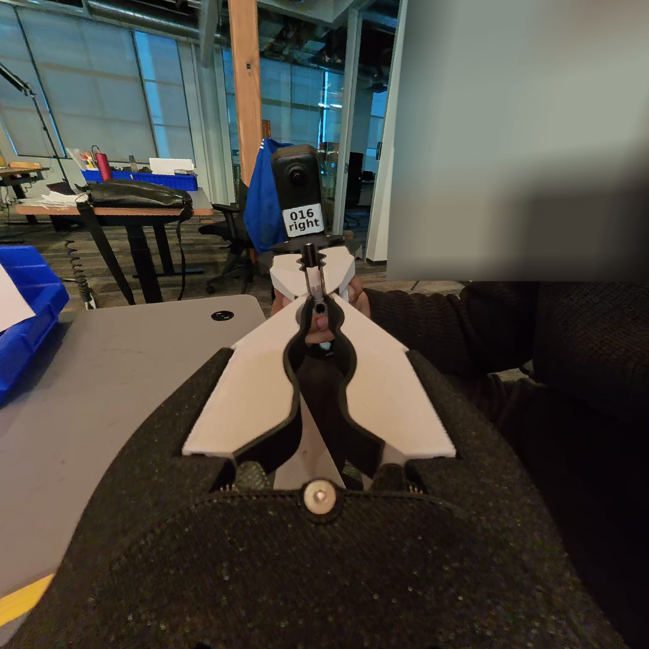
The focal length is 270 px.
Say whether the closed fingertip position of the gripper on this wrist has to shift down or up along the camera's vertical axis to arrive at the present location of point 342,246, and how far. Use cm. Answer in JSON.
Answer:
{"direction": "up", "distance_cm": 5.8}

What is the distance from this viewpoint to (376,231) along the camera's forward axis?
293.9 centimetres

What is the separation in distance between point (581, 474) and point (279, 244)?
0.354m

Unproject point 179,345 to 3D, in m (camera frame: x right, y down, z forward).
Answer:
(-0.190, 0.028, 0.358)

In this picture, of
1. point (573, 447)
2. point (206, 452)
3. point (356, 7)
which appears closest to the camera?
point (206, 452)

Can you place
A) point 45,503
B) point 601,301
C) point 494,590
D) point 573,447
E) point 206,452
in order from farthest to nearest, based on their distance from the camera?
point 573,447
point 601,301
point 45,503
point 206,452
point 494,590

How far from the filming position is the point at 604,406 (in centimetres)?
24.4

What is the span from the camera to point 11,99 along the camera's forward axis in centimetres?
450.3

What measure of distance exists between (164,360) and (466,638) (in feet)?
1.186

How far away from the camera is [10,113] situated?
457.5 centimetres

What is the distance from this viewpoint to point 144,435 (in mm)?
67

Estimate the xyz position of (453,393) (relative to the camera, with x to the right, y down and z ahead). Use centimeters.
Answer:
(3.8, 2.0, 7.9)

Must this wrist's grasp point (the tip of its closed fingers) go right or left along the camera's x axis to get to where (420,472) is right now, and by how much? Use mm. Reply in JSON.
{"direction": "right", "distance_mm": 21}

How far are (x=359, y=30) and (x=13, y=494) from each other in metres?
4.264

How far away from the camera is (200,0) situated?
3.374m

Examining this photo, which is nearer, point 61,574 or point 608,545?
point 61,574

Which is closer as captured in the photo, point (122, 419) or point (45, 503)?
point (45, 503)

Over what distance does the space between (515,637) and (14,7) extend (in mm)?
7674

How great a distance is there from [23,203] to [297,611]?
172.3 cm

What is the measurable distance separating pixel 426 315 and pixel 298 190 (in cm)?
24.7

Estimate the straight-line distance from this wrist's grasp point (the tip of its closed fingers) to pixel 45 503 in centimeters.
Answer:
24.1

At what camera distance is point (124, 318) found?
40.5 cm

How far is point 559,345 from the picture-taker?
0.267 m

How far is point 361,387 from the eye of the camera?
8.1cm

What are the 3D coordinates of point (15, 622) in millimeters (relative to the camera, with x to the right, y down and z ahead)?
(-159, 154, 140)

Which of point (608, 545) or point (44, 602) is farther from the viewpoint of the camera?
point (608, 545)

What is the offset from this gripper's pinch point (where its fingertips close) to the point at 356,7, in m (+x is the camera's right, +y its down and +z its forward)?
(0.331, -3.241, 2.641)
